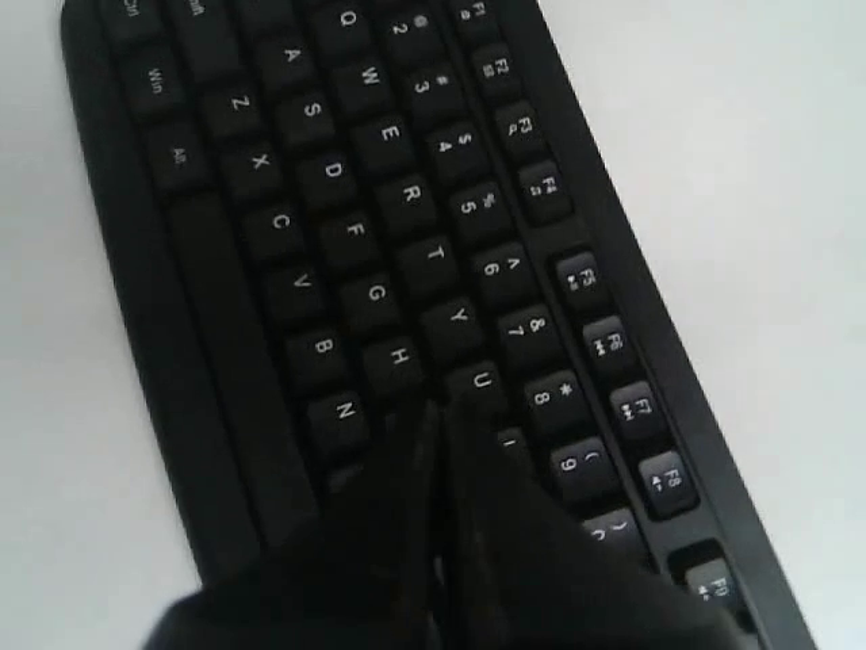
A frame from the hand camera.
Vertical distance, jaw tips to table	6.9 cm
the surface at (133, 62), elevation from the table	1.5 cm
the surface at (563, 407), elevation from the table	1.8 cm
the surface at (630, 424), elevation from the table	1.8 cm
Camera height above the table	19.3 cm
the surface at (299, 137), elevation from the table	1.7 cm
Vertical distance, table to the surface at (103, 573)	0.0 cm
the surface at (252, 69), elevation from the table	1.6 cm
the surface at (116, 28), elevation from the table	1.5 cm
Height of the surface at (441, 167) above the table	1.7 cm
